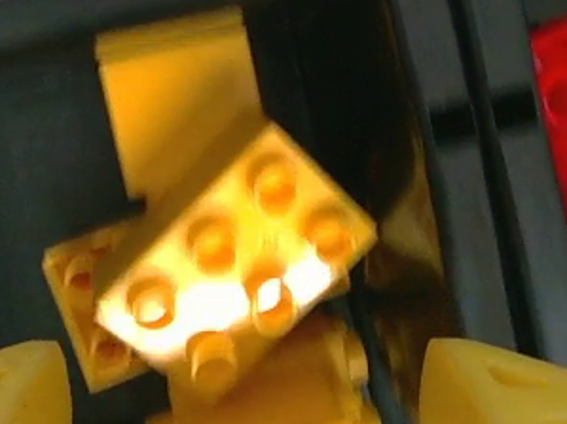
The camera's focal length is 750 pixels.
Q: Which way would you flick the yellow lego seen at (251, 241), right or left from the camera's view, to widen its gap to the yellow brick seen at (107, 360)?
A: Right
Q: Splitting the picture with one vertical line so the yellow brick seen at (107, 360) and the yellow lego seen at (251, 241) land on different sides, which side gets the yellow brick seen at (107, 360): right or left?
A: Left
